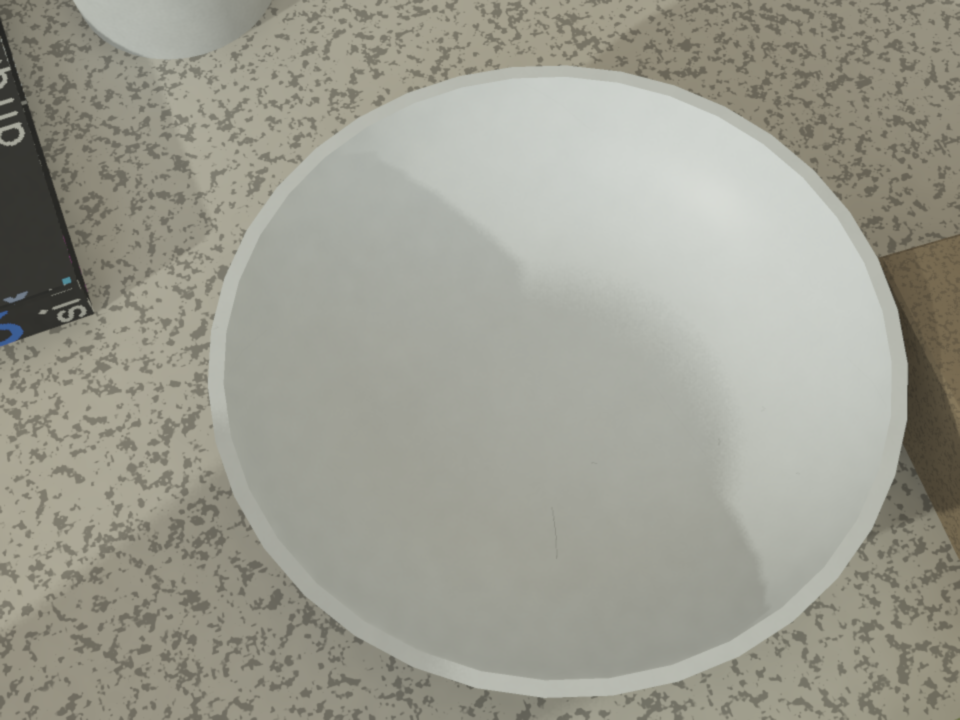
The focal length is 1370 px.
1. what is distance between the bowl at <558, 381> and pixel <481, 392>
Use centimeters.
~1.7 cm
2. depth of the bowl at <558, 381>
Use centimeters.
It's about 29.5 cm away.
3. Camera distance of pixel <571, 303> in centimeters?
Close to 30.4 cm.
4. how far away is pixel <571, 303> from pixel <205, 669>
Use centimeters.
Somewhere around 11.0 cm.
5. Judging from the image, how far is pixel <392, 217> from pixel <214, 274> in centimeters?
Just about 4.4 cm.
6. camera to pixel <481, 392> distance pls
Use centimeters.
I'd estimate 29.4 cm.
